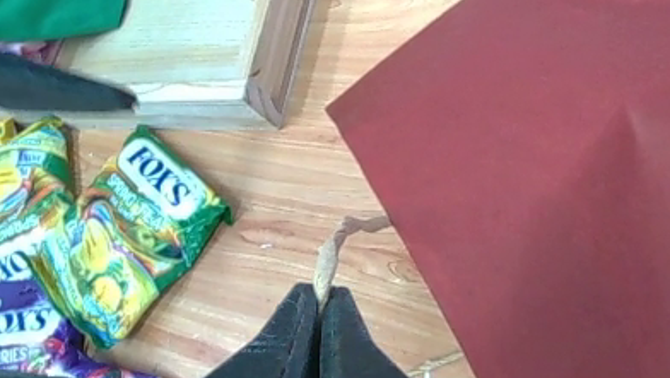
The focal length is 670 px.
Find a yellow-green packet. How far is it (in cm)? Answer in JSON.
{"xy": [141, 226], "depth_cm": 50.8}
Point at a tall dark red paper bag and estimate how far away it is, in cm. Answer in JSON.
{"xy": [631, 158], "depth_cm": 38.1}
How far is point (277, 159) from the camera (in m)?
0.505
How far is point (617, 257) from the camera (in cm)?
37.6
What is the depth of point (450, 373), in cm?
39.7
